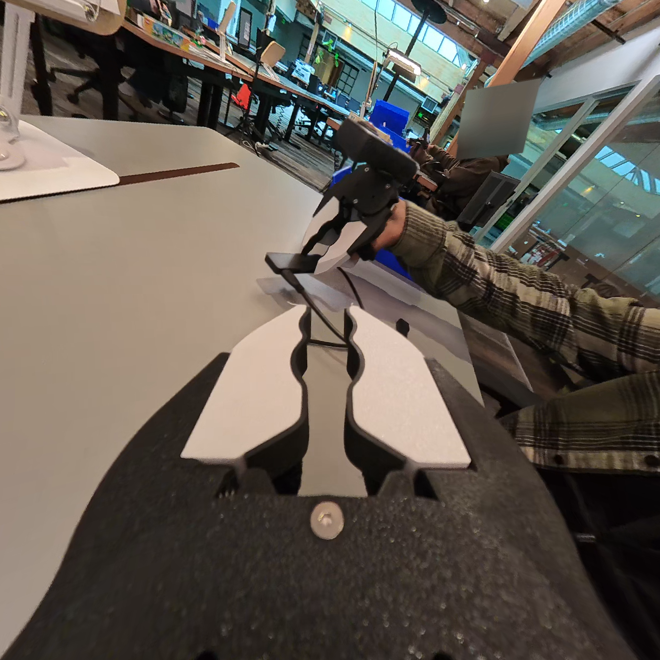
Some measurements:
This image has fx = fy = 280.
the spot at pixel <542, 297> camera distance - 43.1 cm.
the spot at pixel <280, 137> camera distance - 442.9 cm.
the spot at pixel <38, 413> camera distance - 16.6 cm.
